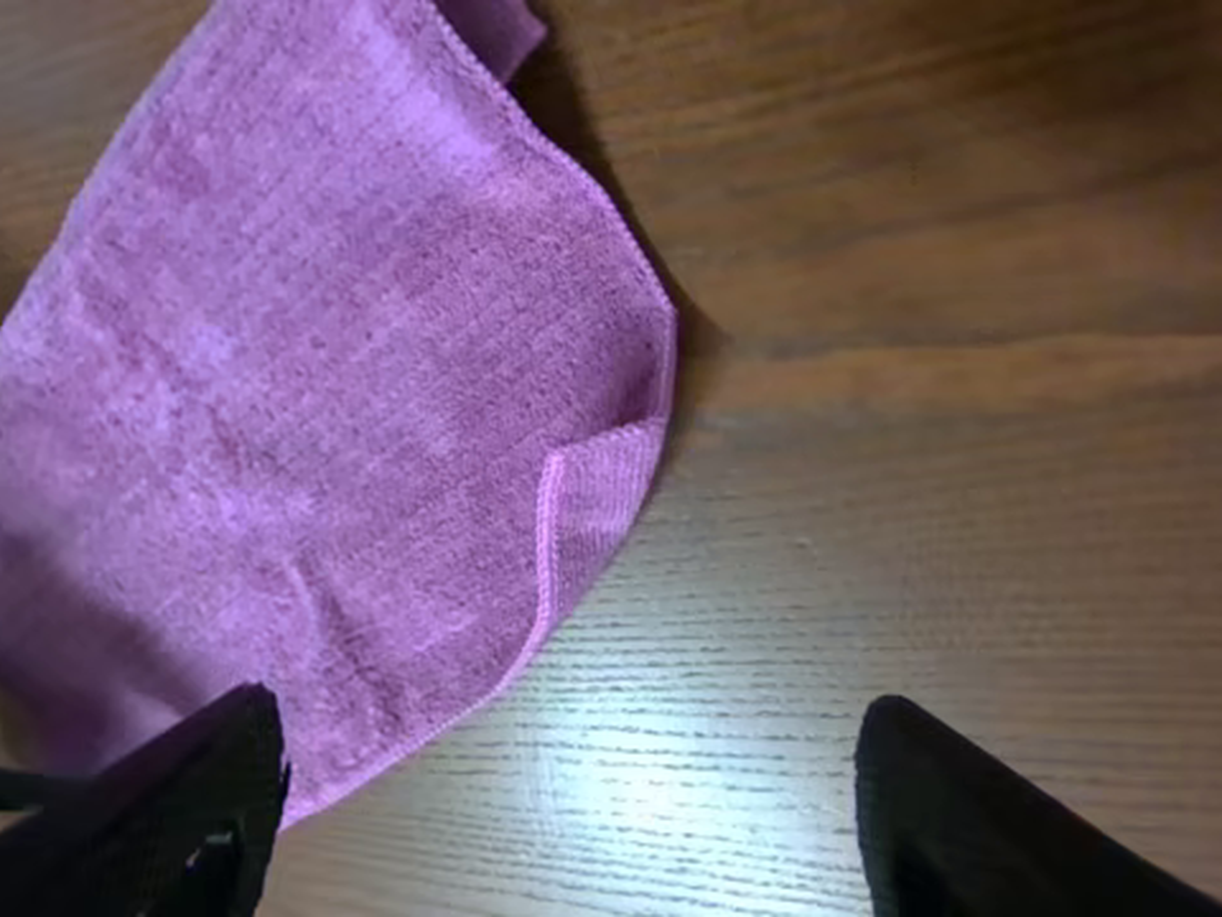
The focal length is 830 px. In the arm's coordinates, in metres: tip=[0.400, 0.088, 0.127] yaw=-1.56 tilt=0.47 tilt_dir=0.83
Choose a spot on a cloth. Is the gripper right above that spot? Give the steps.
Cloth: at (281, 475)
Spot straight below the gripper: (746, 531)
Error right in the picture ~ -0.148 m
Error up in the picture ~ 0.009 m
Picture right, in the arm's axes = (cos(yaw), sin(yaw)) = (cos(-1.56), sin(-1.56)) = (0.011, -1.000)
Picture up, in the arm's axes = (-sin(yaw), cos(yaw)) = (1.000, 0.011)
Move = error right * picture right + error up * picture up = -0.148 * (0.011, -1.000) + 0.009 * (1.000, 0.011) = (0.007, 0.148) m
Goal = tip + move = (0.400, 0.088) + (0.007, 0.148) = (0.407, 0.236) m
Distance to move = sqrt(0.007**2 + 0.148**2) = 0.148 m
Lined up (within 0.02 m)? 0.148 >= 0.02, so no
